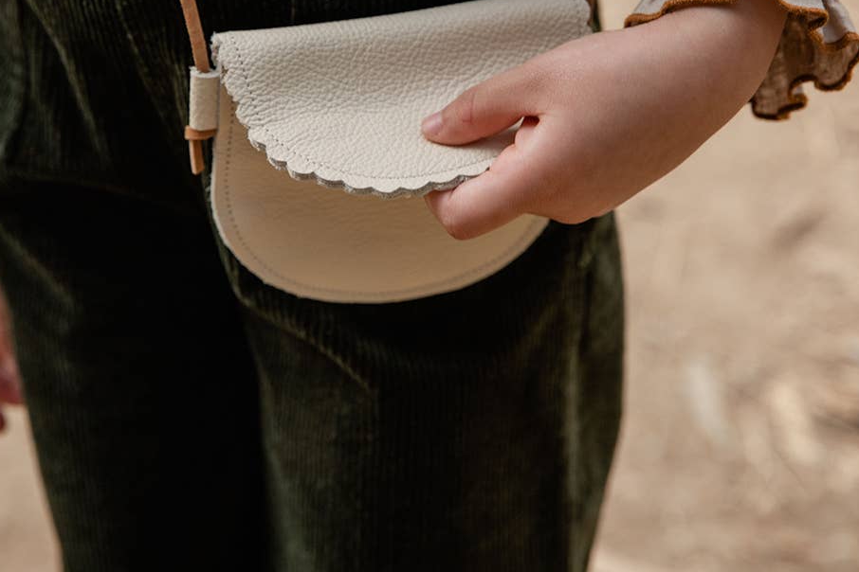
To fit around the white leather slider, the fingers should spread 0.01 m.
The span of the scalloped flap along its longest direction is 0.12 m.
